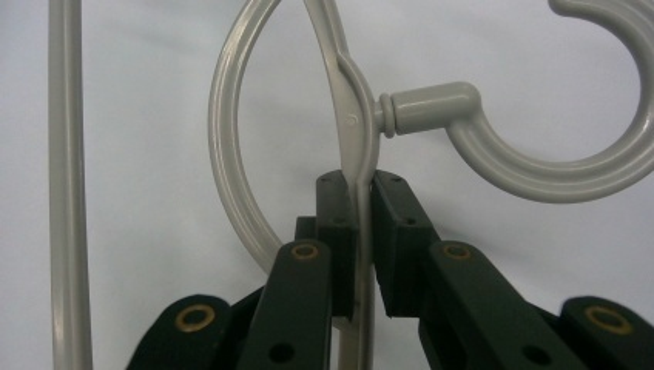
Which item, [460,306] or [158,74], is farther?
[158,74]

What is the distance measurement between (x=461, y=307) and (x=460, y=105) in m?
0.05

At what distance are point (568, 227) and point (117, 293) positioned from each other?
0.701ft

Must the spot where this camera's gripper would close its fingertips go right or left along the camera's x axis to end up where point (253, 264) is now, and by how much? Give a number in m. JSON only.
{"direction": "left", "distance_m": 0.043}

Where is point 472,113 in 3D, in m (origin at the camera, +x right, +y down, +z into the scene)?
(0.037, -0.018, 0.084)

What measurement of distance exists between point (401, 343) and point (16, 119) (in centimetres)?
24.4

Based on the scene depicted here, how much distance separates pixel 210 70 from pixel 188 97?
20 mm

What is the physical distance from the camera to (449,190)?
0.516 ft

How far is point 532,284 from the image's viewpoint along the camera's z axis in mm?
144

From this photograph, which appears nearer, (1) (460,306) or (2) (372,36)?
(1) (460,306)

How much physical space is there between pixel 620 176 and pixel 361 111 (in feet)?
0.22

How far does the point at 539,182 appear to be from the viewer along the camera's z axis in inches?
3.29

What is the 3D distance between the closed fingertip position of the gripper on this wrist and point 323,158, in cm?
6.0

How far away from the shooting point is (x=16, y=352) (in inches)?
6.40

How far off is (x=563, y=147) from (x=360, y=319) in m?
0.13

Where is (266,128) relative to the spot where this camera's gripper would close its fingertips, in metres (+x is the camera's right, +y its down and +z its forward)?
(-0.040, -0.036, 0.063)

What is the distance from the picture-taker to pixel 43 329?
16.4cm

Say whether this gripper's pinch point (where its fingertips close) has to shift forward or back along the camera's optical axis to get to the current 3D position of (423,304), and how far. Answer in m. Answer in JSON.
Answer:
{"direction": "back", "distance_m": 0.039}

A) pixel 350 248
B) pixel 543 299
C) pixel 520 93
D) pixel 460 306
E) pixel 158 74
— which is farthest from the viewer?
pixel 158 74

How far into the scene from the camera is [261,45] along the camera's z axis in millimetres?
188

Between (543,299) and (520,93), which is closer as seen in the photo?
(543,299)

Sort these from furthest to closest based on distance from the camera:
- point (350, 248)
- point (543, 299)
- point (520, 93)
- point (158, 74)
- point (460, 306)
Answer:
point (158, 74) → point (520, 93) → point (543, 299) → point (350, 248) → point (460, 306)

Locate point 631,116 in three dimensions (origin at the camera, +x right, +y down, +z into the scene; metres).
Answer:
(0.143, -0.032, 0.157)

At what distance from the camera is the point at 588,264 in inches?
5.66

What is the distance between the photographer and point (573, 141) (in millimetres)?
157

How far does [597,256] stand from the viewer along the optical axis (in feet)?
0.47

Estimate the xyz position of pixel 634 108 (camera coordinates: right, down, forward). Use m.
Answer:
(0.146, -0.036, 0.157)
